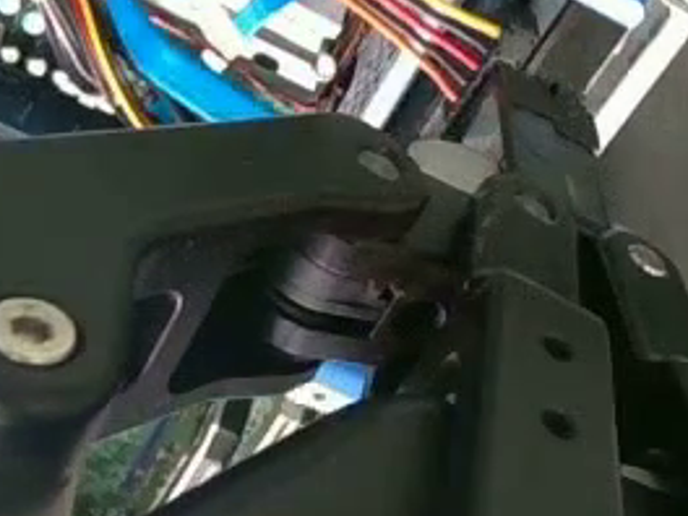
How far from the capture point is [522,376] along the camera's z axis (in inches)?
3.44

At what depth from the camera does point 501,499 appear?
74 mm

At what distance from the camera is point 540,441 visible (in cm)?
8.2

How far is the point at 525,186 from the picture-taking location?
13.2cm

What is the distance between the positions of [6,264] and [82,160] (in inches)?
0.68

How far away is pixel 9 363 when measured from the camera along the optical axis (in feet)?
0.240

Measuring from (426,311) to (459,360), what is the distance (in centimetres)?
2.2

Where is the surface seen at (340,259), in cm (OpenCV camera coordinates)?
(0.0, 0.0, 11.3)

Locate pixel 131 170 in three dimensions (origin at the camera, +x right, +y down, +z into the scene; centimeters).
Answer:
(-1.9, -0.8, 9.7)

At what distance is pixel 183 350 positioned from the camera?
0.107m

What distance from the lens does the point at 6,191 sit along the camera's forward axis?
0.286 ft

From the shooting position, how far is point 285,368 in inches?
4.52

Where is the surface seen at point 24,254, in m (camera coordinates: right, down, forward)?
(-0.024, 0.000, 0.082)

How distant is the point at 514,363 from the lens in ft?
0.290
